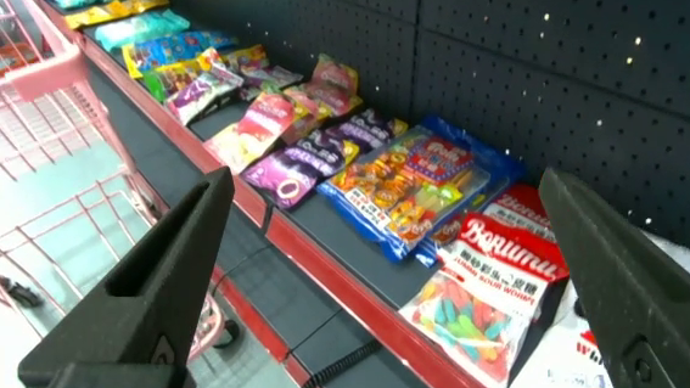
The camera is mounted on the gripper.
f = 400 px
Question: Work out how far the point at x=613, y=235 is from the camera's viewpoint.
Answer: 0.095 m.

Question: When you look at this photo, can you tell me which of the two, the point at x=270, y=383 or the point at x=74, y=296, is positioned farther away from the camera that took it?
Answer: The point at x=74, y=296.

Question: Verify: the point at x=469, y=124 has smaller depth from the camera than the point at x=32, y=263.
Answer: Yes.

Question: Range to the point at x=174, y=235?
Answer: 0.098 m.

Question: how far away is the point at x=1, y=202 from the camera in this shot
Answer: 1.330 m.

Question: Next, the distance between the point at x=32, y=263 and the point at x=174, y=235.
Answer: 1.271 m.

